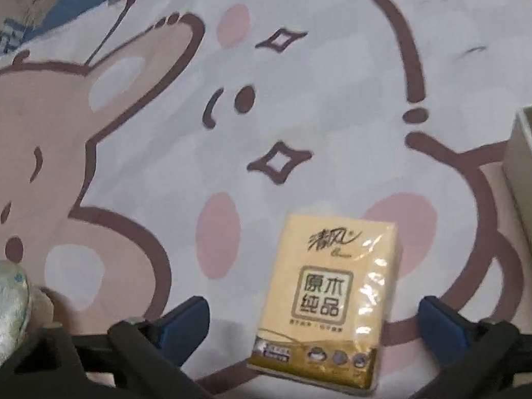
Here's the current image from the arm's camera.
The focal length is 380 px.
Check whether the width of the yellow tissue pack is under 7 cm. Yes
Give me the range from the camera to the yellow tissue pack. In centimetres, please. 15.6 cm
